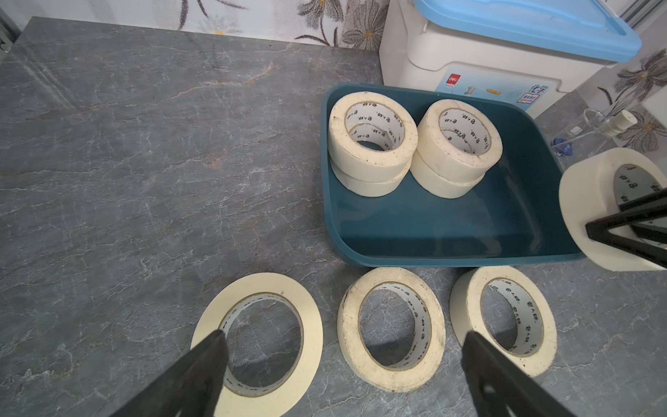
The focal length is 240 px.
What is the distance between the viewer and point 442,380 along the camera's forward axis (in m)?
0.266

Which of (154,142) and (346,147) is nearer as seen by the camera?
(346,147)

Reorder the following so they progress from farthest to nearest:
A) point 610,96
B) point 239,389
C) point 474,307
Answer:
point 610,96
point 474,307
point 239,389

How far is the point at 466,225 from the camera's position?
35.3 cm

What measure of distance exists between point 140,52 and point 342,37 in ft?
1.162

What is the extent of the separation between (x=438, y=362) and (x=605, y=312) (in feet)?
0.985

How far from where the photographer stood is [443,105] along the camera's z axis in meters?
0.343

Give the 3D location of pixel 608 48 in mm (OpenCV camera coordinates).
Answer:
(368, -201, 307)

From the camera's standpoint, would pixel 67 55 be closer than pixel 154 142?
No

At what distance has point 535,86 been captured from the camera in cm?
35.9

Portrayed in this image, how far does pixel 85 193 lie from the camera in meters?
0.293

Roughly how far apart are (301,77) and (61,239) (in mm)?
383

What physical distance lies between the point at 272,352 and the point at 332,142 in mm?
229

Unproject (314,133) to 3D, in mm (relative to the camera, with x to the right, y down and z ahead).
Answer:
(-30, -113, 387)

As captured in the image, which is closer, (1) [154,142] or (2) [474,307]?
(2) [474,307]

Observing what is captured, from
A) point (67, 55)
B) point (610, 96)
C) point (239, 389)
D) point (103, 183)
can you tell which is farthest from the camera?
point (610, 96)

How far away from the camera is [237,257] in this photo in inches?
11.38

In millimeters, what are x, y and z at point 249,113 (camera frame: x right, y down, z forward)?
(-131, -140, 384)

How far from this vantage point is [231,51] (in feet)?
1.433

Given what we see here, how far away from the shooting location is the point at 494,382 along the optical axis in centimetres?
7.0

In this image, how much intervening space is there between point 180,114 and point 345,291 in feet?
1.099

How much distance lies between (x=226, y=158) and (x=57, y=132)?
0.204 m

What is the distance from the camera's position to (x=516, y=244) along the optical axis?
0.353 meters
